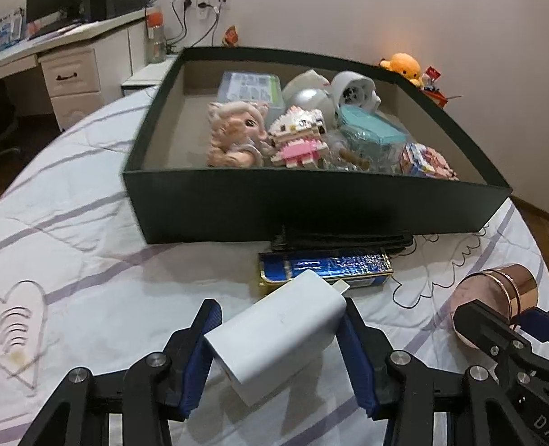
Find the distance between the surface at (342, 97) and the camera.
27.5 cm
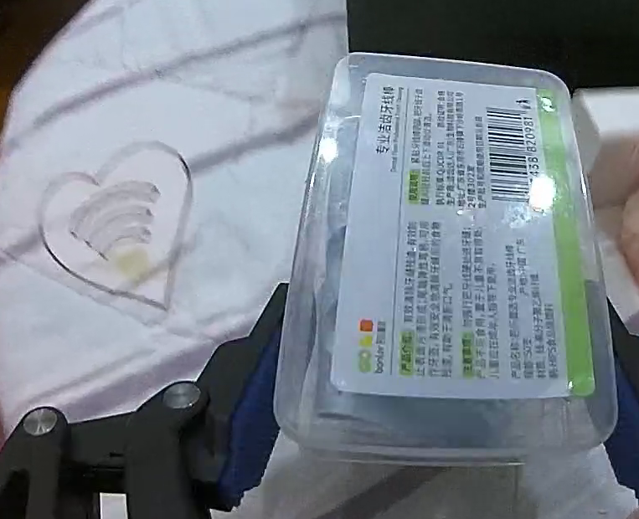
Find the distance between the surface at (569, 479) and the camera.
12.1 cm
